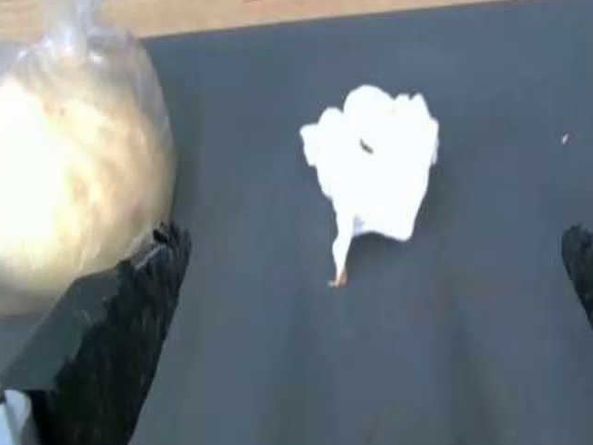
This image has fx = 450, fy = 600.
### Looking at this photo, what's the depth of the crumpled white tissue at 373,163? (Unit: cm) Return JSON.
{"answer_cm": 18.2}

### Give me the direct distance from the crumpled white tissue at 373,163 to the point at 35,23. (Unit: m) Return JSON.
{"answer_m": 0.219}

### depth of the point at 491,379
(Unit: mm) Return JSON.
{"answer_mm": 158}

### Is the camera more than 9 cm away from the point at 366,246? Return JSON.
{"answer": true}

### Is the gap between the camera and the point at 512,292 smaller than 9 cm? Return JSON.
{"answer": false}

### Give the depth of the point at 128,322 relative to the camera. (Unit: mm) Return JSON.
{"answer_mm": 93}

